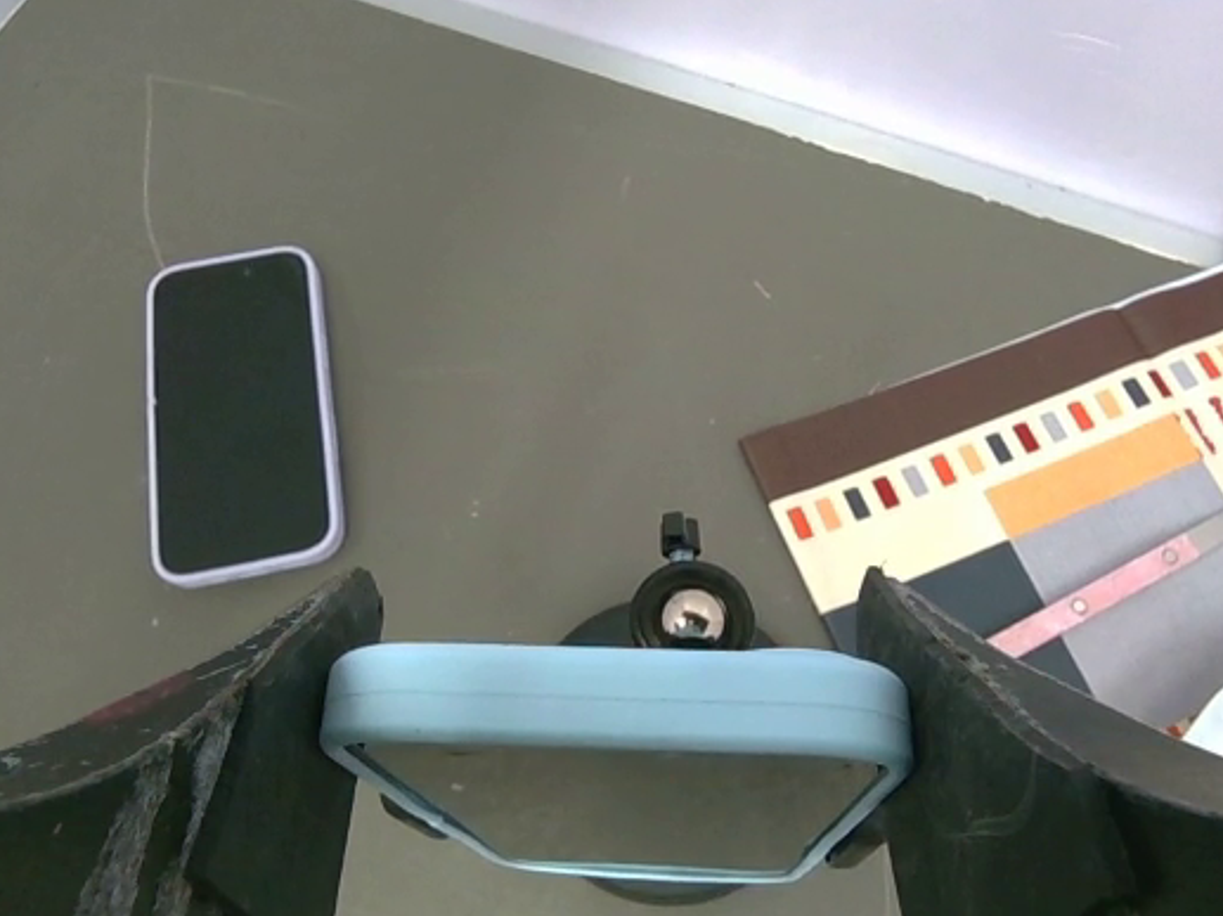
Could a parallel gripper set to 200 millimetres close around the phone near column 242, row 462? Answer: Yes
